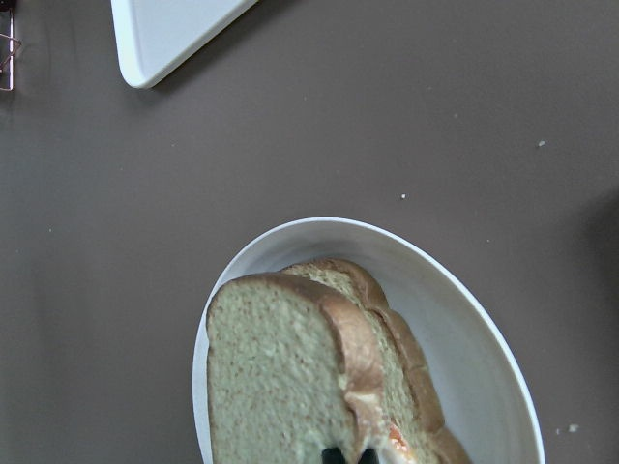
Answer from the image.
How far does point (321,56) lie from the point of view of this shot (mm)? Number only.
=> 254
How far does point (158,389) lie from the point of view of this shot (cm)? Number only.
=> 35.3
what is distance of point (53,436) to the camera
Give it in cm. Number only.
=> 47.3
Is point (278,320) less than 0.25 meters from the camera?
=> yes
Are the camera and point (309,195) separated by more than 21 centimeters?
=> yes
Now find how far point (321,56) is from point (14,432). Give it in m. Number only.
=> 0.580
